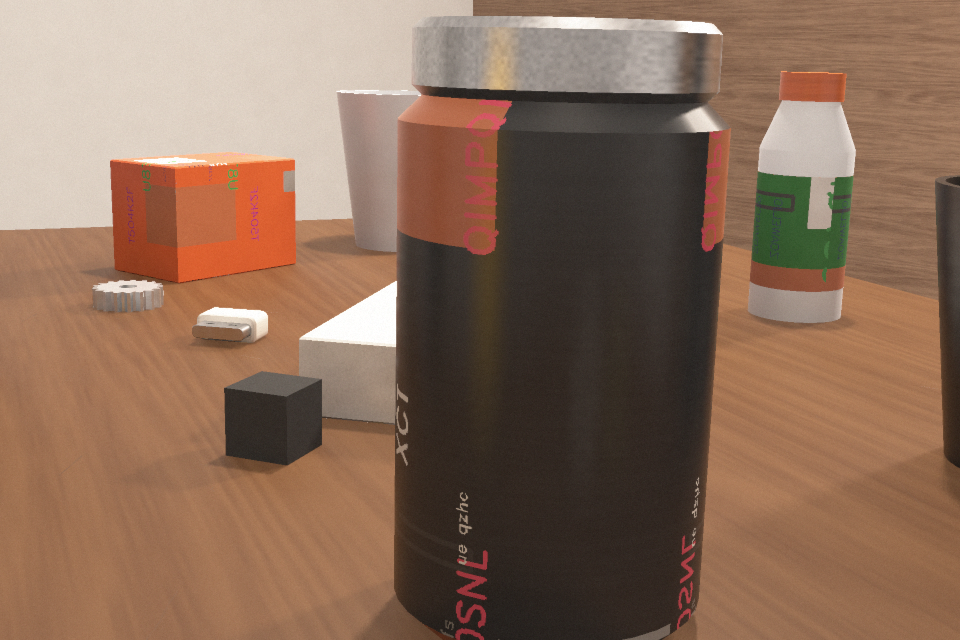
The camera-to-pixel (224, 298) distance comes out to 23 in.
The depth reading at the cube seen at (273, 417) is 14 in.
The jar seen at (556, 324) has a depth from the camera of 9 in.
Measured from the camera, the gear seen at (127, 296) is 22 in away.
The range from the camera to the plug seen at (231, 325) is 20 in.
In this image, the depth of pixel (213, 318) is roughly 20 in.
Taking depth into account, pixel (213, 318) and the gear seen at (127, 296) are 3 in apart.
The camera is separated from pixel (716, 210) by 9 in.
